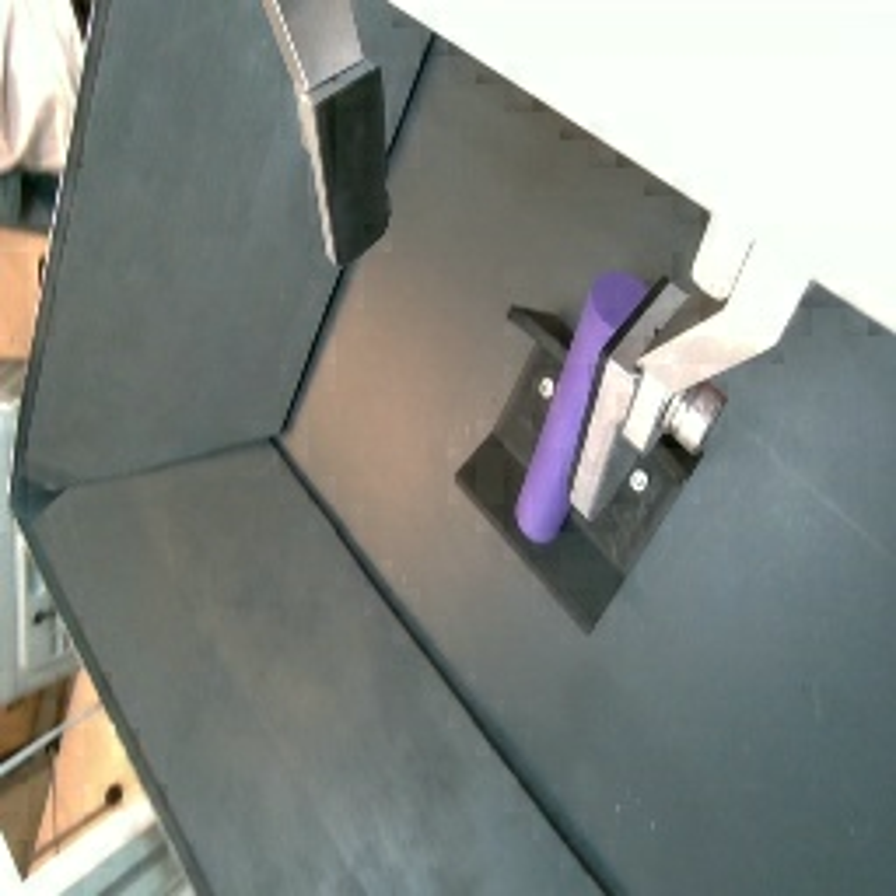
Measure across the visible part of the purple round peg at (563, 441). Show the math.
Physical size ≈ 14.7 cm
Edges: (530, 536), (623, 275)
Size in the image = sqrt((623 - 530)^2 + (536 - 275)^2) = 277 px
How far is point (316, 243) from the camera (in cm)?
44.9
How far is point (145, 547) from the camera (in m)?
0.49
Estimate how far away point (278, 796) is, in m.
0.41
